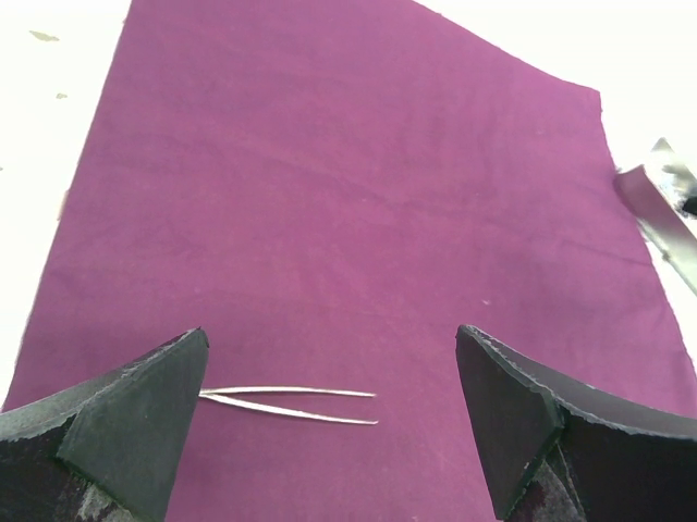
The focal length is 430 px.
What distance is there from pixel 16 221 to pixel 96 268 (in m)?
0.045

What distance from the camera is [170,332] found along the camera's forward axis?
0.231m

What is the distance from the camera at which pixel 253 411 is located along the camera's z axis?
23.5cm

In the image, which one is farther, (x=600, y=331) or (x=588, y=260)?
(x=588, y=260)

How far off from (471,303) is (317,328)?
141mm

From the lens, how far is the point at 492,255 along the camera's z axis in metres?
0.388

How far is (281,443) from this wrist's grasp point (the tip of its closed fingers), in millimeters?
120

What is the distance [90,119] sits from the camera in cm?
26.1

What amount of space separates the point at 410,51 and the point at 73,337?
423mm

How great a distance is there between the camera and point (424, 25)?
0.503 m

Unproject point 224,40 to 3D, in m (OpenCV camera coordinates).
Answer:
(-0.106, -0.181, 0.340)

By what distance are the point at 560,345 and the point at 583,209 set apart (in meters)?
0.204

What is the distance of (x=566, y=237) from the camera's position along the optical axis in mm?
460

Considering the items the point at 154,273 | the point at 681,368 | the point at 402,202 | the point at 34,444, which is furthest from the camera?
the point at 681,368

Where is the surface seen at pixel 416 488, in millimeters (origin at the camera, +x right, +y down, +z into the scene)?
(38, 139, 261)

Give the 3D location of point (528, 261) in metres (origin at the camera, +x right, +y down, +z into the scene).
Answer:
(0.168, -0.003, 0.410)

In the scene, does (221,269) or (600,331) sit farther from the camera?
(600,331)

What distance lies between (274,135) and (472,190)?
0.651 feet

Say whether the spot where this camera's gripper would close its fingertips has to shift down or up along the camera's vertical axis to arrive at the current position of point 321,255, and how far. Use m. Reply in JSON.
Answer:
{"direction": "up", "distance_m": 0.031}

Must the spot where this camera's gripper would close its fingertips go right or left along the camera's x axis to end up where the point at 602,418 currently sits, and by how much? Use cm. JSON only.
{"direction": "right", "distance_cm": 5.0}

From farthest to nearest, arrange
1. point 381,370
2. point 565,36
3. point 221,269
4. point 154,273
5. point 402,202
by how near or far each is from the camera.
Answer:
point 565,36 > point 402,202 > point 381,370 > point 221,269 > point 154,273

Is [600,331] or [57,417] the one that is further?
[600,331]

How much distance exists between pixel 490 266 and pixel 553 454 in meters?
0.313

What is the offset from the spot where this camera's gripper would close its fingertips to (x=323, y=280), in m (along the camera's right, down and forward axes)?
(-0.014, -0.014, 0.144)

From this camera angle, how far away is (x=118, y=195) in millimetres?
249

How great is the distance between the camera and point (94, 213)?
0.783 ft

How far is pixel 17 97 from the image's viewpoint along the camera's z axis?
0.245m
